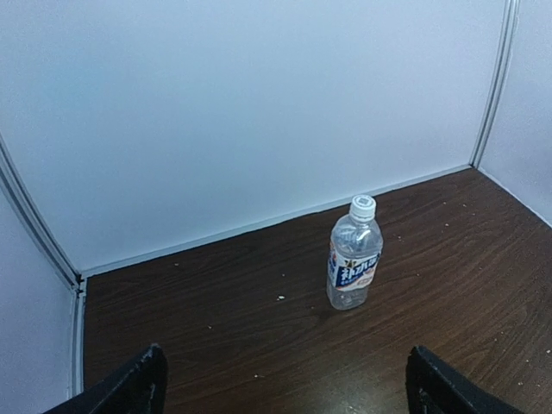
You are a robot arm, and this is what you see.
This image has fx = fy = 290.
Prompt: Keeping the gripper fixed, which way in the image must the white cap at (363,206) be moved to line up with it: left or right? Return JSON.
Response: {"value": "left"}

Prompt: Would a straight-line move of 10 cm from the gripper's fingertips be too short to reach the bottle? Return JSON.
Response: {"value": true}

